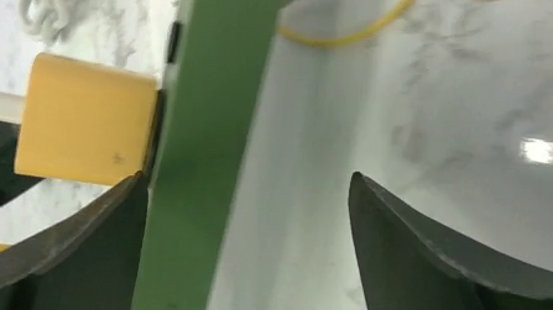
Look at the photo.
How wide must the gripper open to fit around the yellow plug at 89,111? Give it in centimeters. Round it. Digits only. 4
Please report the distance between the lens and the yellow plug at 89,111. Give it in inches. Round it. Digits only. 6
